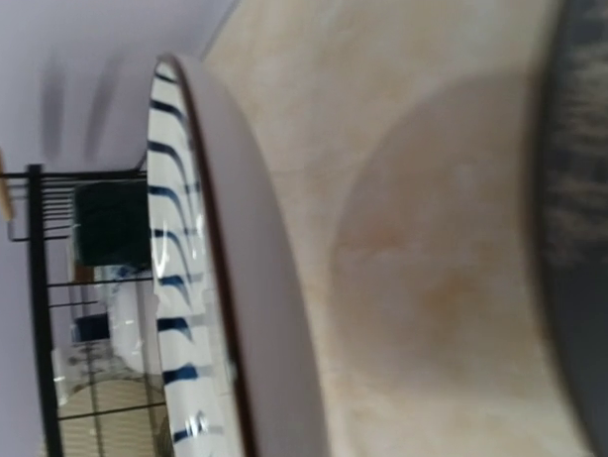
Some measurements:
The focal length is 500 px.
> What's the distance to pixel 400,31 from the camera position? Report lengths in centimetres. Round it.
21 centimetres
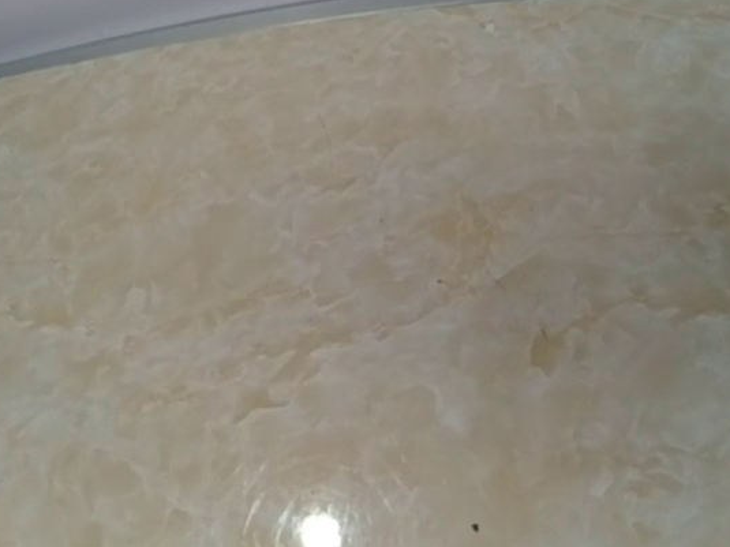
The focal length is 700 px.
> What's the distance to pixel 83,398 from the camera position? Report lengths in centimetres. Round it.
35 centimetres
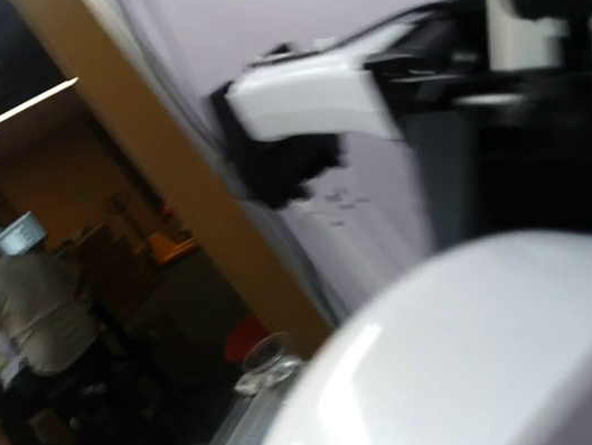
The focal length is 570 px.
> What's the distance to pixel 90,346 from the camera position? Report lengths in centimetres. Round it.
226 centimetres
